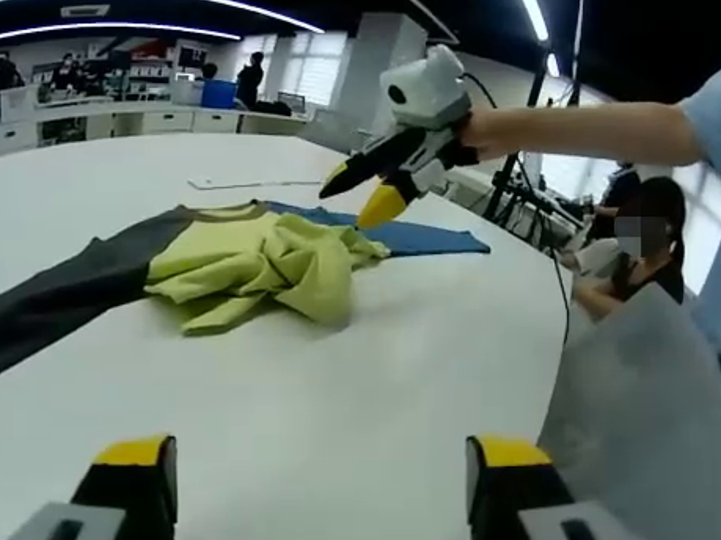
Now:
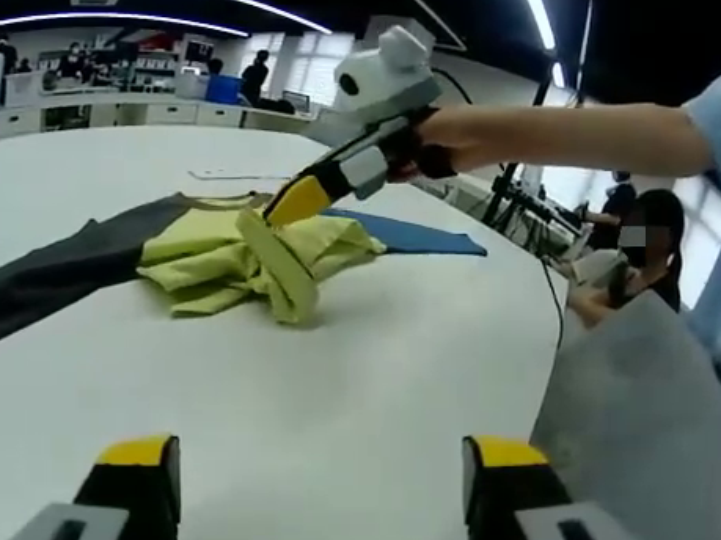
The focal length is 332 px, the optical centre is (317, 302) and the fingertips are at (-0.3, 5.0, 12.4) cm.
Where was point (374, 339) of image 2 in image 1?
[385, 342]
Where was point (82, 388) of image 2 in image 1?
[98, 410]
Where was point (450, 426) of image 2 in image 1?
[458, 425]
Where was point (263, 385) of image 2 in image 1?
[276, 395]
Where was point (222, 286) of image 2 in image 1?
[231, 296]
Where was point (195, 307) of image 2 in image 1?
[207, 322]
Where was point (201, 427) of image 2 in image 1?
[208, 438]
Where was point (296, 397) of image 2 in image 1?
[309, 406]
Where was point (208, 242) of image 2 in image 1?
[213, 255]
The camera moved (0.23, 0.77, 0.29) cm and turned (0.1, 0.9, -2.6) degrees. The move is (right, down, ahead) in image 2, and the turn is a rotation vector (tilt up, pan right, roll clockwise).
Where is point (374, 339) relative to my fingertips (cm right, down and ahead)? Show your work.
Match in image 1: (385, 342)
Lens distortion: small
With the camera's turn undone = (385, 342) rotated by (-0.1, -0.9, 2.6) degrees = (378, 345)
Parallax in y = 345 − 339 = 6 px, too small to triangulate
Estimated depth ≈ 27.7 cm
Right of the camera = (x − centre x) × depth / focal length = (374 − 317) × 27.7 / 332 = 4.8 cm
Down from the camera = (y − centre y) × depth / focal length = (339 − 302) × 27.7 / 332 = 3.1 cm
Offset = (right, down, depth) − fingertips = (4.8, 3.1, 27.7) − (-0.3, 5.0, 12.4) = (5.1, -1.9, 15.3) cm
Between the fingers? no
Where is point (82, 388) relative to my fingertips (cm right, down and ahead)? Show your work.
Match in image 1: (98, 410)
Lens distortion: too large to triangulate
Estimated depth ≈ 15.8 cm
Right of the camera ≈ -14.2 cm
Down from the camera ≈ 5.2 cm
Offset = (right, down, depth) − fingertips = (-14.2, 5.2, 15.8) − (-0.3, 5.0, 12.4) = (-13.9, 0.2, 3.4) cm
Between the fingers? no
